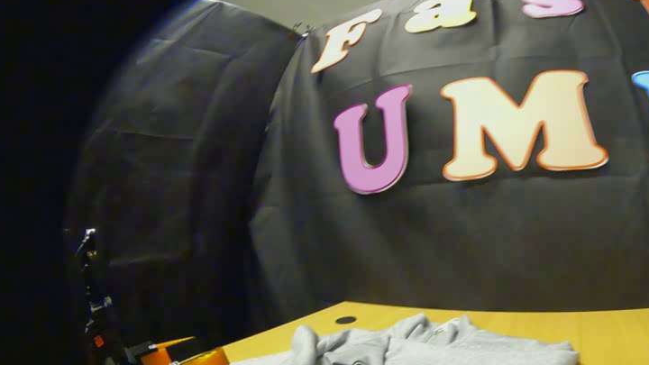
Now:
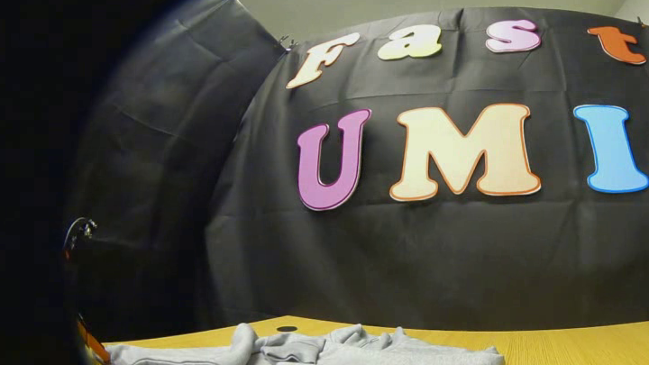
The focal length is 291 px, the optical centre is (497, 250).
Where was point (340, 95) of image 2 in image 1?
[373, 72]
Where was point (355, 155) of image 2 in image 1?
[400, 134]
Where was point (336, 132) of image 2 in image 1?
[376, 111]
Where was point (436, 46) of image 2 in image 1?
[470, 14]
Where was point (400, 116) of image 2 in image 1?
[444, 89]
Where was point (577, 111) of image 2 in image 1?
[636, 77]
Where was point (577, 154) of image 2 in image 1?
[643, 124]
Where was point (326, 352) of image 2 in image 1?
[392, 352]
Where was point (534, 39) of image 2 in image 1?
[575, 3]
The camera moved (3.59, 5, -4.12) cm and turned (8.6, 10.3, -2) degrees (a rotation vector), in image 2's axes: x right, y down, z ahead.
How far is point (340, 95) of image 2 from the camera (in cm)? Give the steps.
Same point in image 1: (373, 72)
Lens distortion: too large to triangulate
Estimated depth ≈ 75.1 cm
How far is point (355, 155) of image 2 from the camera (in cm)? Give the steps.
Same point in image 1: (400, 134)
Lens distortion: too large to triangulate
Estimated depth ≈ 74.0 cm
